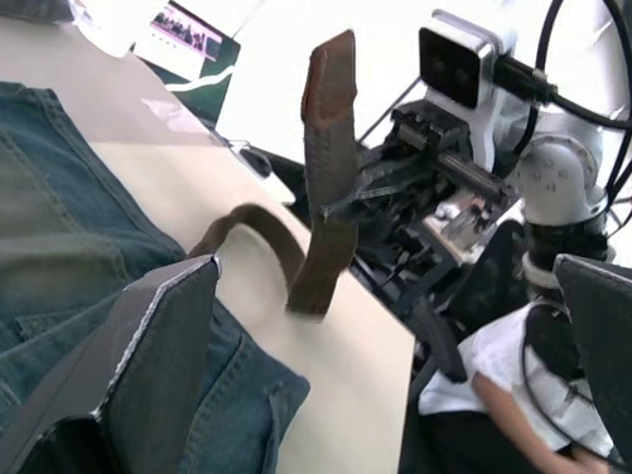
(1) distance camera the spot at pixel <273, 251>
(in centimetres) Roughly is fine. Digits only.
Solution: 55
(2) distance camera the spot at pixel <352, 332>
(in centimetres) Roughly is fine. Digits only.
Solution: 55
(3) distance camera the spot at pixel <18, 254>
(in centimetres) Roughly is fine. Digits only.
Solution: 28
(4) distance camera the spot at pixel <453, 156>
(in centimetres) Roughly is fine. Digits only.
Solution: 29
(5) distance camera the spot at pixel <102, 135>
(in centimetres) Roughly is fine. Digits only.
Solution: 49
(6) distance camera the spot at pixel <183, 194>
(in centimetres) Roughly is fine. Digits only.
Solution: 51
